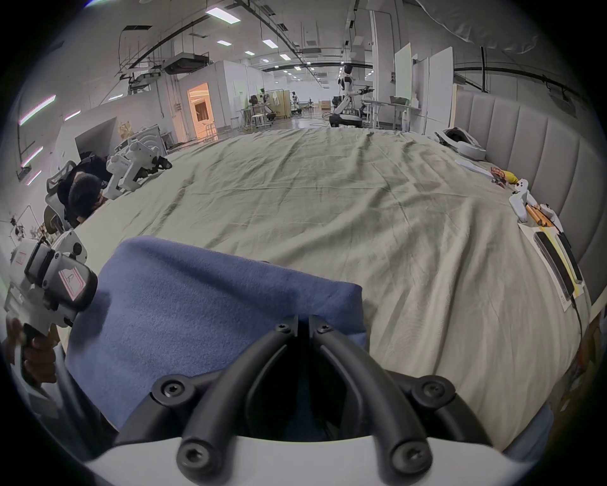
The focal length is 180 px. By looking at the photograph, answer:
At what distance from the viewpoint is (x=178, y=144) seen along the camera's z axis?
508.6 cm

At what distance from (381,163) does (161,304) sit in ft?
1.46

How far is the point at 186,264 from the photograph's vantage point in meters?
0.13

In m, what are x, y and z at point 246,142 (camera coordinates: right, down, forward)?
(-0.228, -0.406, 0.628)

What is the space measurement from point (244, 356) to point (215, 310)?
0.228ft

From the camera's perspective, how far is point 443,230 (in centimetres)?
18.5

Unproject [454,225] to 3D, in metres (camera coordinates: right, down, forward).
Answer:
(0.207, -0.025, 0.190)

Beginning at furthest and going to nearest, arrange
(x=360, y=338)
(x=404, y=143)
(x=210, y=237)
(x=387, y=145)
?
(x=404, y=143) → (x=387, y=145) → (x=210, y=237) → (x=360, y=338)

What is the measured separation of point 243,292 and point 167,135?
315.10 inches

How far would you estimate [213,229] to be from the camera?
21.0 centimetres

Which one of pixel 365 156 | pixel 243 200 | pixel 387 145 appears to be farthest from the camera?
pixel 387 145

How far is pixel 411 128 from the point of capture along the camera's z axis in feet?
9.58

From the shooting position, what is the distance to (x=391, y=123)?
378.5 centimetres

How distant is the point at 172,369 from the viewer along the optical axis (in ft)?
0.29

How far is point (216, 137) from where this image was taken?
460.1 cm

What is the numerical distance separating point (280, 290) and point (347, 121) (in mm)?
3999

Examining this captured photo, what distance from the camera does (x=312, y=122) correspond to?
440.9cm

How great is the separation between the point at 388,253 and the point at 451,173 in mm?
381

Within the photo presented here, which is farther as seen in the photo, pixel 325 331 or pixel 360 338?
pixel 360 338

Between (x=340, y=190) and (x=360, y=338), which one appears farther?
(x=340, y=190)

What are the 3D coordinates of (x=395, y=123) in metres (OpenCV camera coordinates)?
(2.337, -3.048, 3.523)

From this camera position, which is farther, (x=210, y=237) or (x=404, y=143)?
(x=404, y=143)

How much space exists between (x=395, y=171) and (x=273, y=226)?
27.9cm
